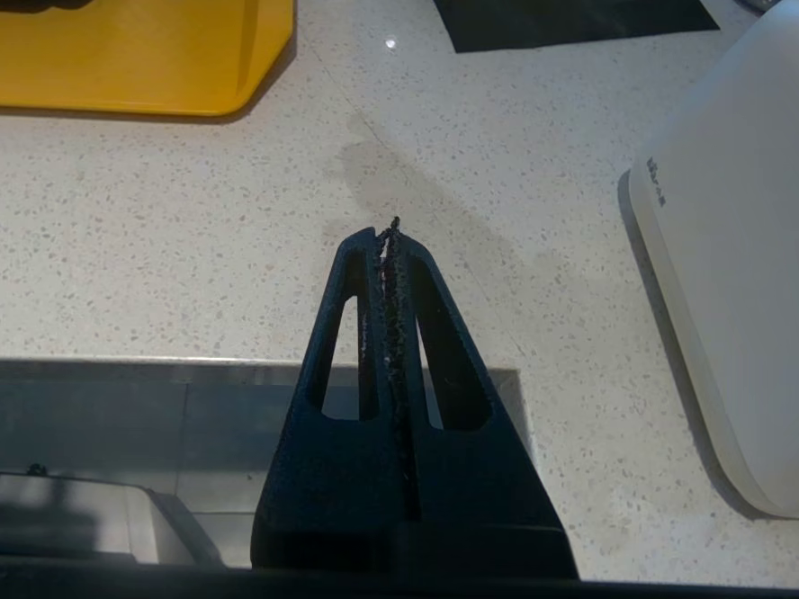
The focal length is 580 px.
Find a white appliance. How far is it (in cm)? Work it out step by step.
Pixel: (781, 251)
Edge pixels: (763, 15), (763, 511)
Span in pixels = 511 - 15 = 496 px
Actual span ≈ 24.4 cm
Depth = focal length · actual span / span in pixels = 580 · 24.4 / 496 = 28.5 cm
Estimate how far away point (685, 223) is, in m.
0.329
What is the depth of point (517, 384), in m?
0.338
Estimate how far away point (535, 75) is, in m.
0.456
